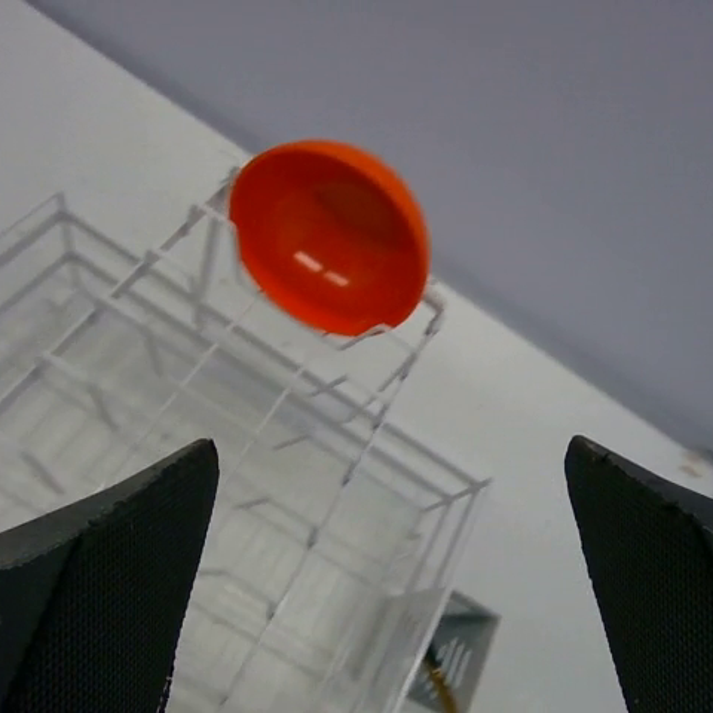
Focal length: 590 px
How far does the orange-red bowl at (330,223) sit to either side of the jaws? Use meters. Left 0.036 meters.
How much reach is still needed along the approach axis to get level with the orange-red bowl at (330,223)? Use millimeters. 186 millimeters.
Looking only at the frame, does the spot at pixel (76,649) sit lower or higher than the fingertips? Lower.
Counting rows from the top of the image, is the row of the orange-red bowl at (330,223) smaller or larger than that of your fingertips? Smaller.
